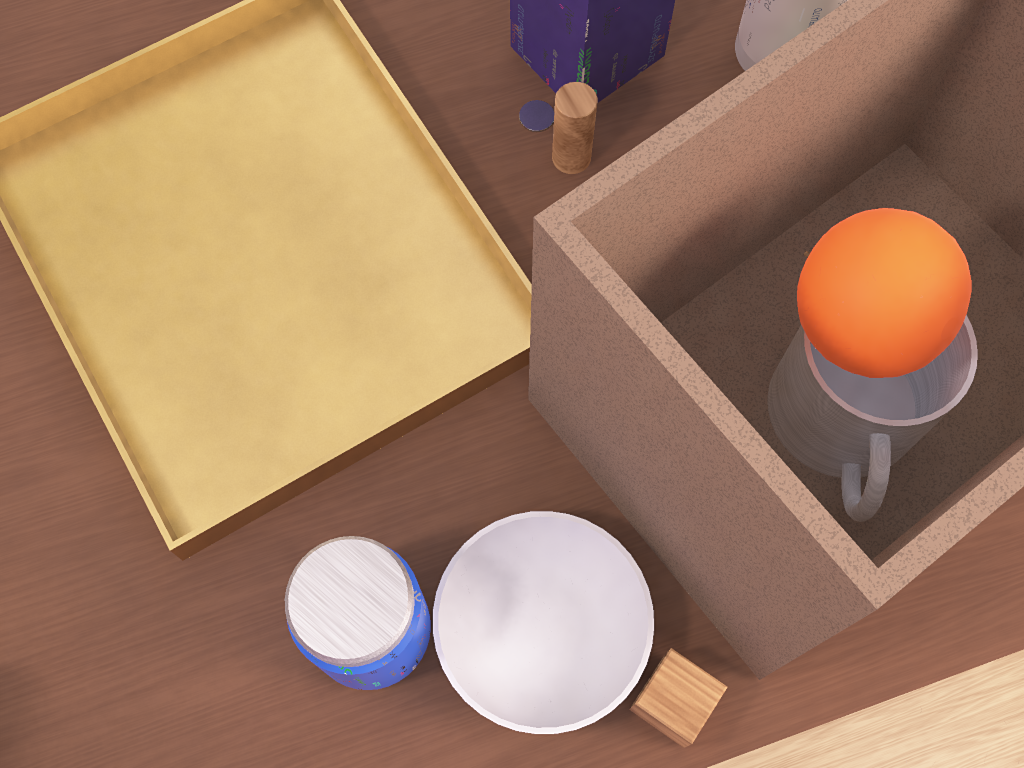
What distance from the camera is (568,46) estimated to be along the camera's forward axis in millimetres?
702

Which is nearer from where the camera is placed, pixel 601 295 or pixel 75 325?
pixel 601 295

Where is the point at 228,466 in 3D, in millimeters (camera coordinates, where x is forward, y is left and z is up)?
(672, 160, -47)

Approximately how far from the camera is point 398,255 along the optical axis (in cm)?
71.7

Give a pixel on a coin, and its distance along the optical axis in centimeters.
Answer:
(536, 116), 75.2 centimeters

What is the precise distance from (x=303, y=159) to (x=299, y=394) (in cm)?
15.6

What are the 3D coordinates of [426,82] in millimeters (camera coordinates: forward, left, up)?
(764, 55, 193)

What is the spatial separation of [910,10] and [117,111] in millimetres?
479

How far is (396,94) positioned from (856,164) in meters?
0.280

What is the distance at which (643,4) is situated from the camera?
2.277ft

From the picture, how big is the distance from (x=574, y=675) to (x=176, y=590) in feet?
0.726

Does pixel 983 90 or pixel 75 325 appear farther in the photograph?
pixel 75 325

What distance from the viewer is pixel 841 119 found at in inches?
24.17

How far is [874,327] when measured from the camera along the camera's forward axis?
0.538 metres

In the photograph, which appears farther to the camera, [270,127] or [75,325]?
[270,127]

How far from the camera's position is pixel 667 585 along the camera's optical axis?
0.650m

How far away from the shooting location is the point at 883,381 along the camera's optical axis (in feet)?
2.244

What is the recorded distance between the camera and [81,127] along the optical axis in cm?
74.9

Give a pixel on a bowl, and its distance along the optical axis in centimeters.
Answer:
[543,622], 64.0 centimeters
